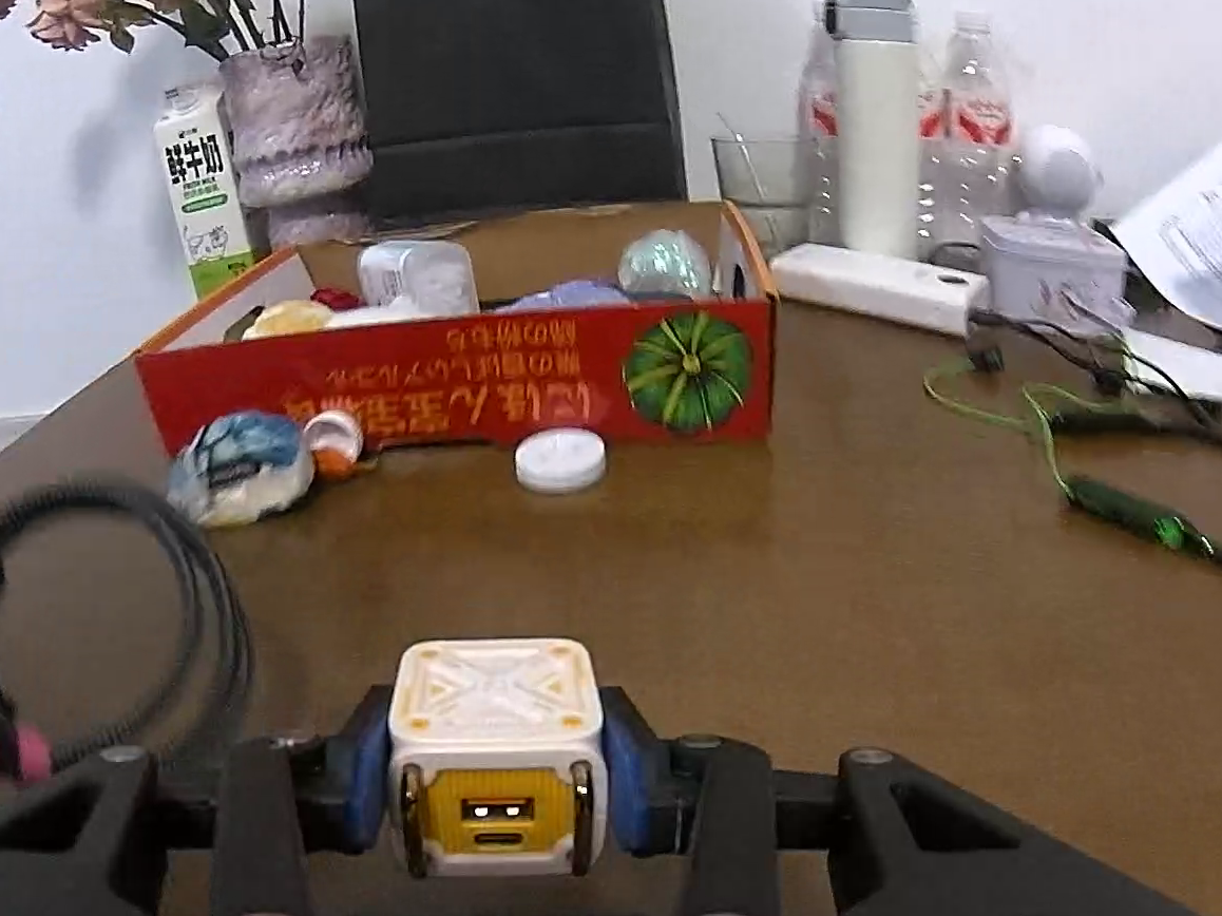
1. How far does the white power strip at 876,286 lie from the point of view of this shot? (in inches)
17.7 inches
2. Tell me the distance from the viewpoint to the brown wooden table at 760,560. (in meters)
0.275 meters
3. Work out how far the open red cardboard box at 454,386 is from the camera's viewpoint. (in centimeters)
35.8 centimeters
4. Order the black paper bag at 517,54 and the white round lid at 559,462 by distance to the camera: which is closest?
the white round lid
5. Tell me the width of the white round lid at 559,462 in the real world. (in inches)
1.6 inches
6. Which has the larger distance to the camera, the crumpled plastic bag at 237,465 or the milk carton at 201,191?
the milk carton
